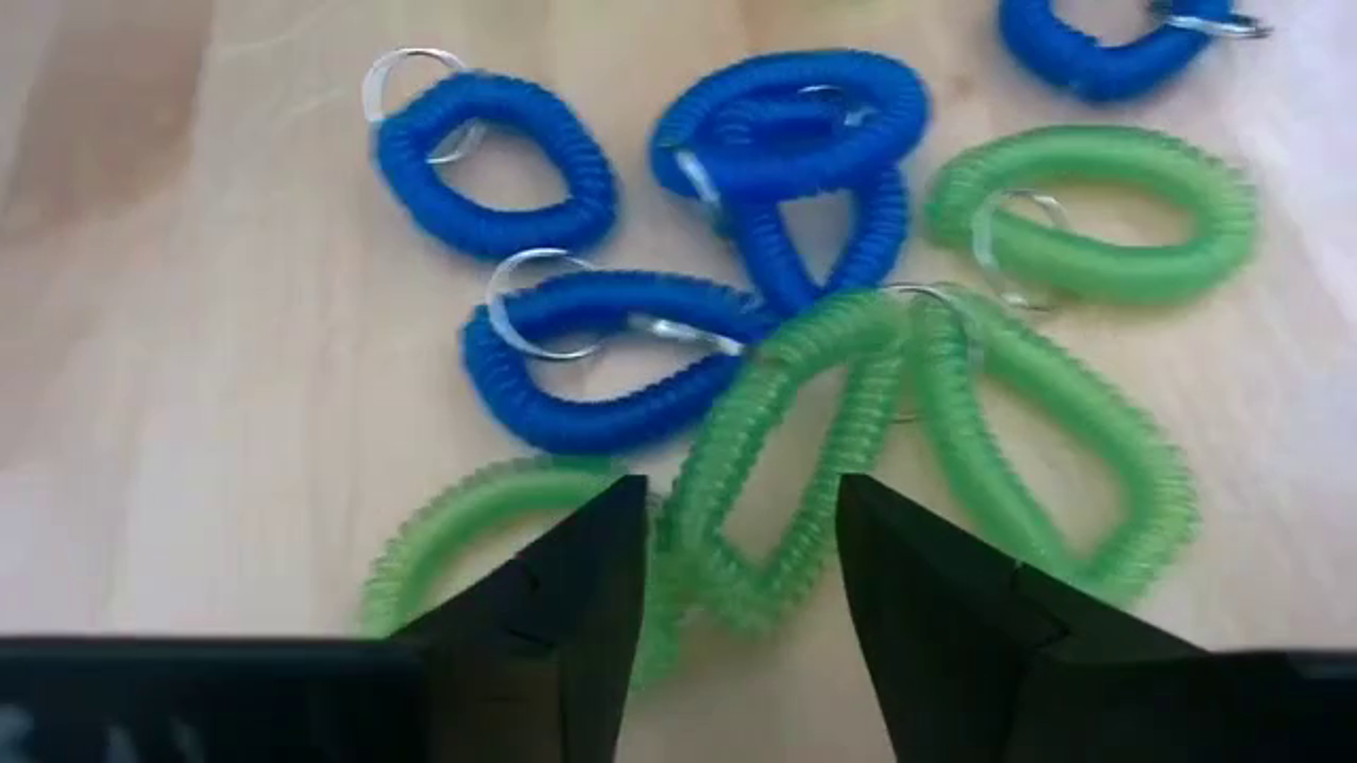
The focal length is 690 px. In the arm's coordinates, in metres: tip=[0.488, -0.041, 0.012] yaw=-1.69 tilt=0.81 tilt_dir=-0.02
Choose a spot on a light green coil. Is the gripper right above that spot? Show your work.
Light green coil: pixel (1137, 157)
Spot straight below the gripper: (747, 507)
Error right in the image ≈ 0.079 m
Error up in the image ≈ 0.068 m
Image right, in the arm's axes = (cos(yaw), sin(yaw)) = (cos(-1.69), sin(-1.69)) = (-0.119, -0.993)
Image up, in the arm's axes = (-sin(yaw), cos(yaw)) = (0.993, -0.119)
Move = error right * image right + error up * image up = 0.079 * (-0.119, -0.993) + 0.068 * (0.993, -0.119) = (0.058, -0.087) m
Goal = tip + move = (0.488, -0.041) + (0.058, -0.087) = (0.546, -0.128) m
Distance to move = sqrt(0.058^2 + (-0.087)^2) = 0.105 m
Lined up (within 0.02 m)? 0.105 >= 0.02, so no
